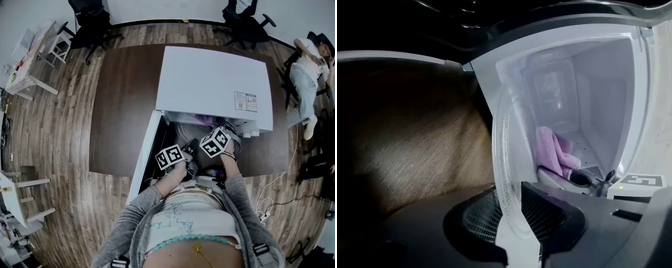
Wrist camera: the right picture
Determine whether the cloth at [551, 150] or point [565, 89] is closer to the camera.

cloth at [551, 150]

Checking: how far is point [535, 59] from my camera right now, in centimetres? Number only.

26.3

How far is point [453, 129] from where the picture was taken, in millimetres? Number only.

107

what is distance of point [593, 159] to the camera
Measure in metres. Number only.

0.237

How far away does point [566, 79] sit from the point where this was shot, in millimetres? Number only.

297

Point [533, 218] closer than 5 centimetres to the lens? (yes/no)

No

